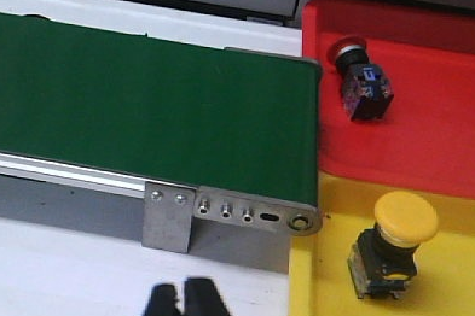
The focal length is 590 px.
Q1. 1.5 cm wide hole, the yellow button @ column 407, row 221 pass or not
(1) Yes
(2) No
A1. 2

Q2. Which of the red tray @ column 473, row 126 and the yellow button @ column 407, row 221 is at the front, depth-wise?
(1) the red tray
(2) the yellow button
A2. 2

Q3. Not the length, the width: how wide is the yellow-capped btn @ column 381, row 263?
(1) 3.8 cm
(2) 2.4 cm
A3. 1

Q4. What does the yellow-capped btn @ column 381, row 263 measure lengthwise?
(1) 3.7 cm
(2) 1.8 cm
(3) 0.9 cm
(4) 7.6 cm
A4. 4

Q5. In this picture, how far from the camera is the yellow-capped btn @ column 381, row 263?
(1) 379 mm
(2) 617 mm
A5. 1

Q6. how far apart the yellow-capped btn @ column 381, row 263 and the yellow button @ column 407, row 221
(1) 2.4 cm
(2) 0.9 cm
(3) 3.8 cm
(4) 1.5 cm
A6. 3

